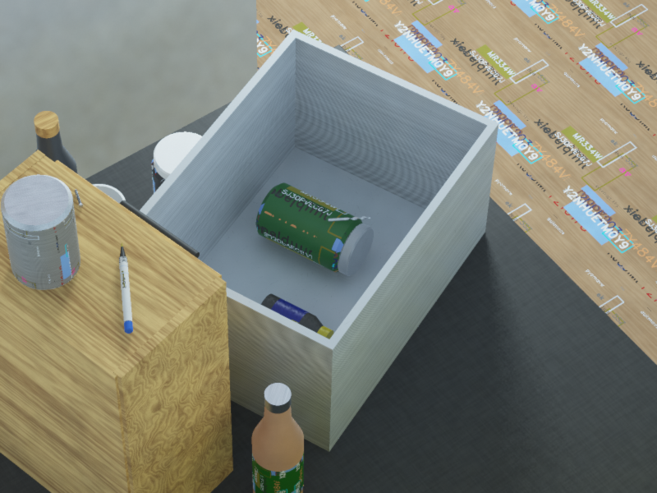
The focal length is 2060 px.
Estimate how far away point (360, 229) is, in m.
2.63
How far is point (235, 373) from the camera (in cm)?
250.8
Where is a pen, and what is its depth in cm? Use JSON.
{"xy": [126, 292], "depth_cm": 217.4}
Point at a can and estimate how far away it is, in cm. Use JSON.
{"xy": [41, 232], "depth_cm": 210.2}
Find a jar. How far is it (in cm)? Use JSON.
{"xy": [313, 230], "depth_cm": 263.6}
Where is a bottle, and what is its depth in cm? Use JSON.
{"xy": [277, 445], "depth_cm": 233.7}
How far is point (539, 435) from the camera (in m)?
2.54
